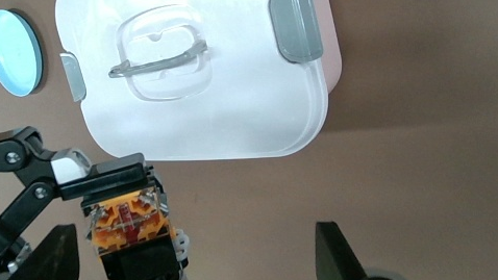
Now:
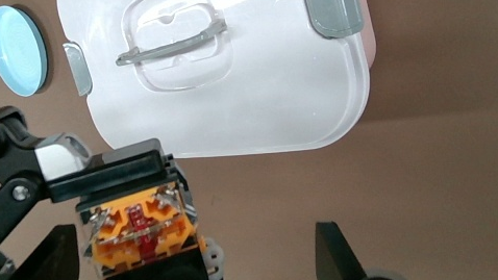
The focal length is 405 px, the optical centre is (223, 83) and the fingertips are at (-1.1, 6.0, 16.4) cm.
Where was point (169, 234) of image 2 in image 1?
[147, 224]
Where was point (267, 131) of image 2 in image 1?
[241, 140]
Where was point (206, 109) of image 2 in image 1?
[189, 118]
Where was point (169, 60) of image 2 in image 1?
[156, 74]
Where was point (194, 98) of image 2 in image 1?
[178, 108]
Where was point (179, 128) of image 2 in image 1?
[165, 134]
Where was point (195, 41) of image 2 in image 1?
[179, 59]
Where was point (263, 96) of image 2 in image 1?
[238, 109]
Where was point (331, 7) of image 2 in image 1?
[295, 37]
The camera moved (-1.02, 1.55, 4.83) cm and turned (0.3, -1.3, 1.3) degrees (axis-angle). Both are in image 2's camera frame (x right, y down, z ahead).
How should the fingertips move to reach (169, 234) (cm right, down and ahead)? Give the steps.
Same point in image 1: (147, 224)
Lens distortion: small
Without the rotation = (147, 224) rotated by (-0.3, 1.3, -1.3) degrees = (160, 227)
Parallax in x = 160 - 169 = -9 px, too small to triangulate
Depth ≈ 13.6 cm
Right of the camera = (x - centre x) · depth / focal length = (169 - 223) · 13.6 / 405 = -1.8 cm
Down from the camera = (y - centre y) · depth / focal length = (234 - 83) · 13.6 / 405 = 5.1 cm
From the fingertips = (right, down, depth) - fingertips = (-1.8, 5.1, 13.6) - (-1.1, 6.0, 16.4) = (-0.7, -0.9, -2.8) cm
Between the fingers? maybe
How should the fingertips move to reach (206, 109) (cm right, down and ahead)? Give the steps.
Same point in image 1: (189, 118)
Lens distortion: small
Without the rotation = (189, 118) rotated by (-0.3, 1.3, -1.3) degrees = (199, 121)
Parallax in y = 121 - 109 = 12 px
Pixels from centre = 121 - 83 = 38 px
Depth = (focal length · move down - pixels from centre · move ahead) / parallax = (405 · 1.55 - 38 · 4.83) / 12 = (627.75 - 183.54) / 12 = 444.21 / 12 = 37.0 cm
Right of the camera = (x - centre x) · depth / focal length = (206 - 223) · 37.0 / 405 = -1.6 cm
Down from the camera = (y - centre y) · depth / focal length = (109 - 83) · 37.0 / 405 = 2.4 cm
From the fingertips = (right, down, depth) - fingertips = (-1.6, 2.4, 37.0) - (-1.1, 6.0, 16.4) = (-0.5, -3.6, 20.6) cm
Between the fingers? no
